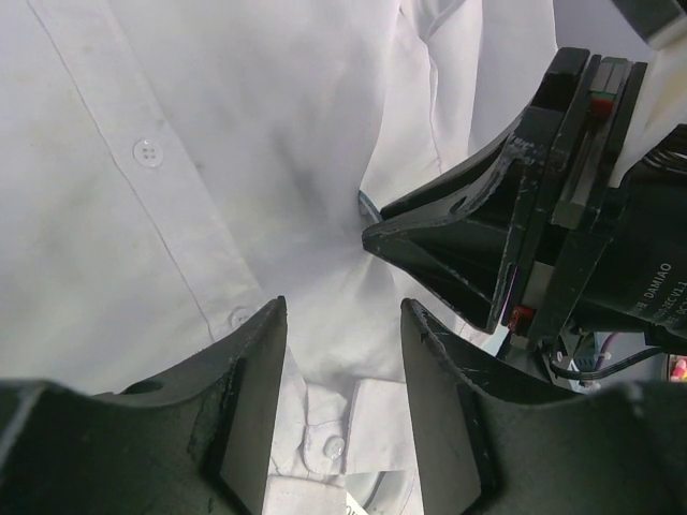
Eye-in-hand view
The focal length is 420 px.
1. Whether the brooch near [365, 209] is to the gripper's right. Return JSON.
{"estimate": true}
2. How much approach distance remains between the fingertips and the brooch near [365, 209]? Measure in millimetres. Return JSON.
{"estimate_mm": 89}
